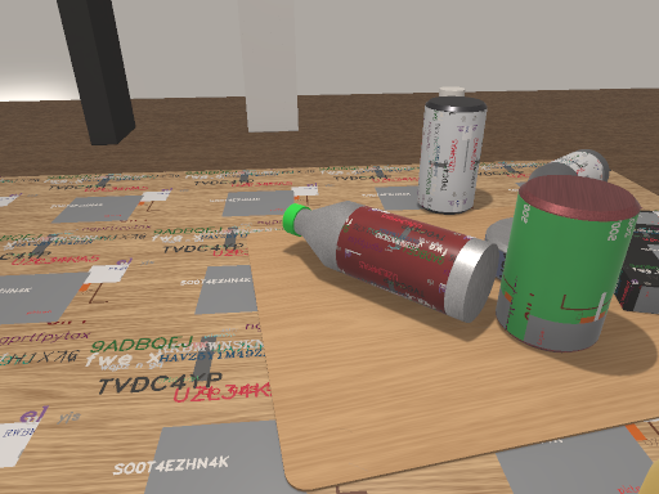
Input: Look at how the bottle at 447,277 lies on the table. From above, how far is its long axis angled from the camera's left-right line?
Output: 38 degrees
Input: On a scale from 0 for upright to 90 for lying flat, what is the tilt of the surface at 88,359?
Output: 90 degrees
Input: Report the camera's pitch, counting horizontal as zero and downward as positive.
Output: 28 degrees
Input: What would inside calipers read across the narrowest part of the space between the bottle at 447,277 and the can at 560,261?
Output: 0.3in
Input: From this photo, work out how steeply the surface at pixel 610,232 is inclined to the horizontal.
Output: 90 degrees
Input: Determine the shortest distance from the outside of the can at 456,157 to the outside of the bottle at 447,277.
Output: 5.0in
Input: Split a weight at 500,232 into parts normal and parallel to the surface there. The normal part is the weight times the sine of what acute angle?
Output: 88 degrees
